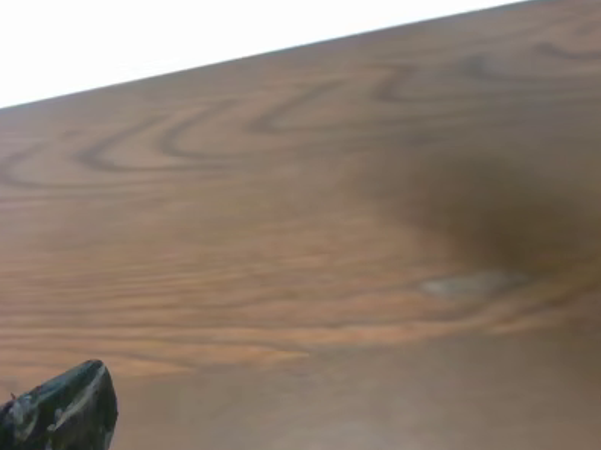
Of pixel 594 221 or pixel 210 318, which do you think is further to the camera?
pixel 210 318

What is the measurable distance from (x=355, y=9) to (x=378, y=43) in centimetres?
4.2

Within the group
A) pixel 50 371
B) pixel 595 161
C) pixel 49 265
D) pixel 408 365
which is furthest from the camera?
pixel 49 265

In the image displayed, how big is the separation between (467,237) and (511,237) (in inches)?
1.44

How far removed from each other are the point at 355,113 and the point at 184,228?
20.5 centimetres

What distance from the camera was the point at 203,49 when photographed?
0.571m

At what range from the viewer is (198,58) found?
58.2cm

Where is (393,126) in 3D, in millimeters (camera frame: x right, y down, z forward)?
(92, -97, 483)

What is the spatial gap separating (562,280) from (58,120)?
573 mm

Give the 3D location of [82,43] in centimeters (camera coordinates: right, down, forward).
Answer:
(-23.4, -19.7, 56.4)

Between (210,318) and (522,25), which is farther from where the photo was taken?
(522,25)

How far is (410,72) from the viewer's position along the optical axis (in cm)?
50.7

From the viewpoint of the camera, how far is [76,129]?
0.600 m

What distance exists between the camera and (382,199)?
0.450 m

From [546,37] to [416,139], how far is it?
0.176m

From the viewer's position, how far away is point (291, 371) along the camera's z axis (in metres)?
0.404

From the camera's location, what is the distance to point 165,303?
46.5 cm

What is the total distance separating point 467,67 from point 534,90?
0.071m

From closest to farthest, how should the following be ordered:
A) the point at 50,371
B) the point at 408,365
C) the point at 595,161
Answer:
the point at 408,365
the point at 595,161
the point at 50,371

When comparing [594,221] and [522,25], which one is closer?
[594,221]

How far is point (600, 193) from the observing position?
1.296 ft

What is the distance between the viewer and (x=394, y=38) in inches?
20.97

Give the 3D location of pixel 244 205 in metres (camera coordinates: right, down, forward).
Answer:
(-0.053, -0.018, 0.489)
